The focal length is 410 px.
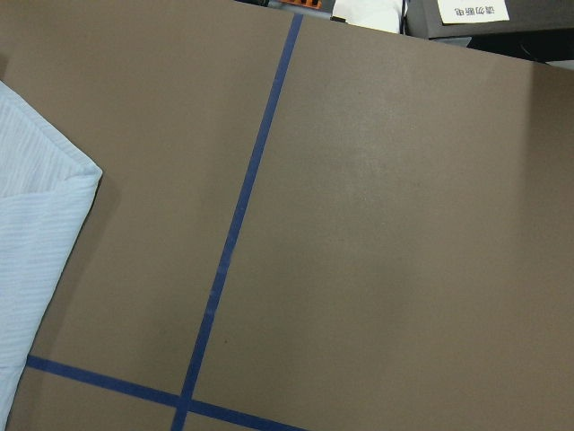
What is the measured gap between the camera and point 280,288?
37.5 centimetres

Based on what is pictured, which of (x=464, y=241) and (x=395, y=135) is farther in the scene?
(x=395, y=135)

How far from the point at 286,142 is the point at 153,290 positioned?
0.188m

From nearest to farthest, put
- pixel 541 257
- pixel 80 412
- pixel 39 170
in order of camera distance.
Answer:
1. pixel 80 412
2. pixel 541 257
3. pixel 39 170

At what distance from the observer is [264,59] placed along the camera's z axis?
43.3cm

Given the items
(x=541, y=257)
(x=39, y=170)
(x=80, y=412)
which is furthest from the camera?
(x=39, y=170)

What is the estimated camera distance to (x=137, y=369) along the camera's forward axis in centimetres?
35.8

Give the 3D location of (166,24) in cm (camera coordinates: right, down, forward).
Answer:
(-13.1, -20.3, 44.4)

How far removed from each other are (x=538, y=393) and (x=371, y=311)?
155 millimetres

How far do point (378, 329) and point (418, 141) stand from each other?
0.608ft

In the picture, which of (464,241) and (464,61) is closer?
(464,241)

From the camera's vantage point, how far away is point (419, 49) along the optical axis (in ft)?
1.426

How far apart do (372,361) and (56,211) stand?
12.48 inches

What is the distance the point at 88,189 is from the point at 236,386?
225 mm

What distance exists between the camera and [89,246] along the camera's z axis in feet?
1.271

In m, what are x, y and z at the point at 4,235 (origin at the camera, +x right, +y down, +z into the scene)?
(-0.268, 0.020, 0.390)

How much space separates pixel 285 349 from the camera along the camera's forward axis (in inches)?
14.23

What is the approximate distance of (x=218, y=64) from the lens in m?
0.432

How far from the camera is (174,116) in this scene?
0.418 meters

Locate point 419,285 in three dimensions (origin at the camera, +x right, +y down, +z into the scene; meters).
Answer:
(0.119, 0.065, 0.375)

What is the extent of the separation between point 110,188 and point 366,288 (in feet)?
0.854

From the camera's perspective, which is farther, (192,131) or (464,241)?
(192,131)

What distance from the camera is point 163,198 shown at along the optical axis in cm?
39.7
